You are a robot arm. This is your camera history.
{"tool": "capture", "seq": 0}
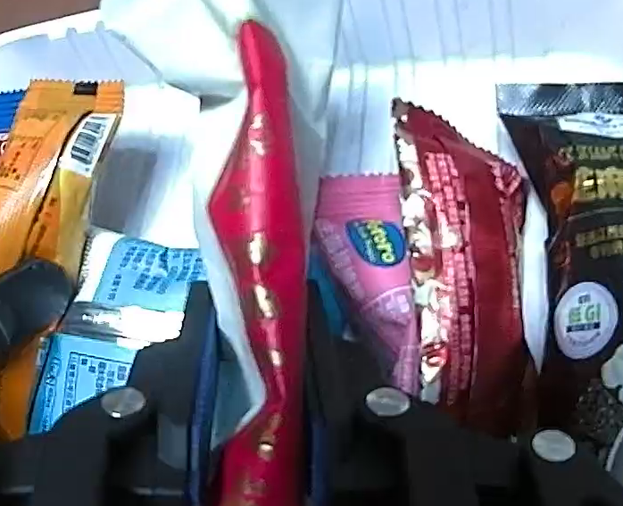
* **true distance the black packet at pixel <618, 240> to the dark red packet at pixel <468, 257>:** 3.1 cm
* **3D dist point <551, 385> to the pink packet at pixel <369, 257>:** 4.8 cm
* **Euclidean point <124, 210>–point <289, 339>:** 10.1 cm
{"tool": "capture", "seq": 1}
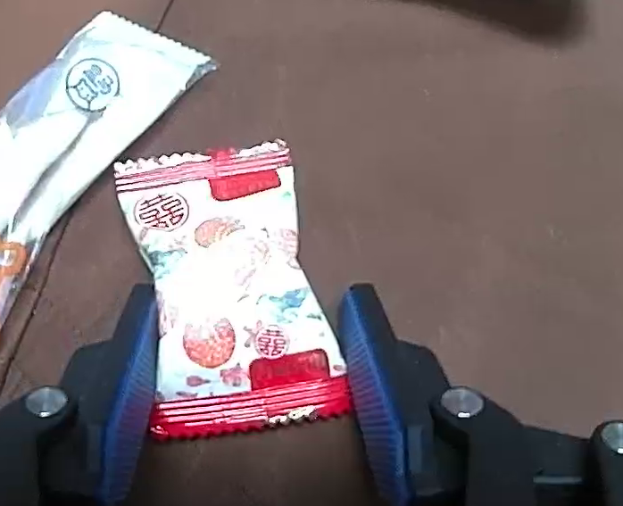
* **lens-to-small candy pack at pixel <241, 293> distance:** 11.6 cm
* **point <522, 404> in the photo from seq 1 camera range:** 12.2 cm
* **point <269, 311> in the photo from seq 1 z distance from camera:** 11.6 cm
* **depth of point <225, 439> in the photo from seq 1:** 11.6 cm
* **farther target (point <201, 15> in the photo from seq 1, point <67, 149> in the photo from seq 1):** point <201, 15> in the photo from seq 1
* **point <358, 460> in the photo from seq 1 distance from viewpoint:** 11.7 cm
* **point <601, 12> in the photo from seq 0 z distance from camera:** 11.8 cm
